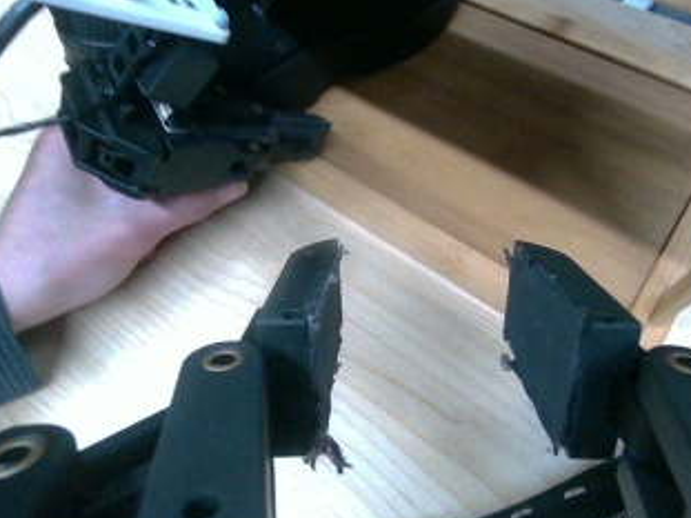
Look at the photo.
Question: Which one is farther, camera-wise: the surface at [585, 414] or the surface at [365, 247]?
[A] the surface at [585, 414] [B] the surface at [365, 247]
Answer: B

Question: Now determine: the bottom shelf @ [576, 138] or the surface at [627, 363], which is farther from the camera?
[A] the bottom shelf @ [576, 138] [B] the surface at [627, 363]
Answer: A

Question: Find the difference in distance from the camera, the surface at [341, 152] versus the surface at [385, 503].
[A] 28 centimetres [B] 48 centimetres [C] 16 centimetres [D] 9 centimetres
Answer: D

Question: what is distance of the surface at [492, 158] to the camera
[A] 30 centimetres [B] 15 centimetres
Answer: A

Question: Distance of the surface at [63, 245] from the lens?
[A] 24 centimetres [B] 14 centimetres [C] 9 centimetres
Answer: A

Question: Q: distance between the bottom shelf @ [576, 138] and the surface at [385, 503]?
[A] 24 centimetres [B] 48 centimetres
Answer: A

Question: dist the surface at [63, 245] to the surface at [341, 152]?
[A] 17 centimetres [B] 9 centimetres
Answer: A

